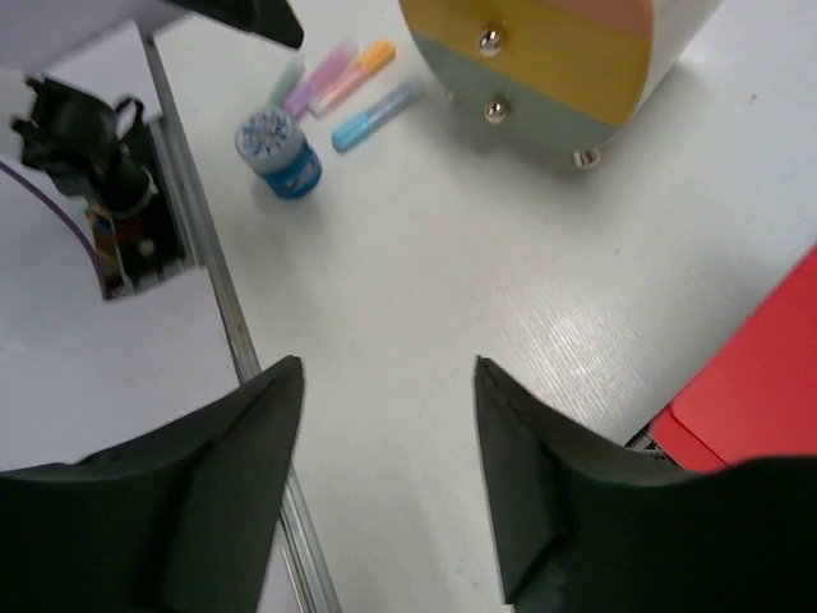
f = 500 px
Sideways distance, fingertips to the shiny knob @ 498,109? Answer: Right by 8.3 cm
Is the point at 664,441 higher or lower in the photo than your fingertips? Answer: Lower
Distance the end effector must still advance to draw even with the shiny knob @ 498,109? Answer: About 33.8 cm
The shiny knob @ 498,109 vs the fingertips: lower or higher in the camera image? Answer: Higher
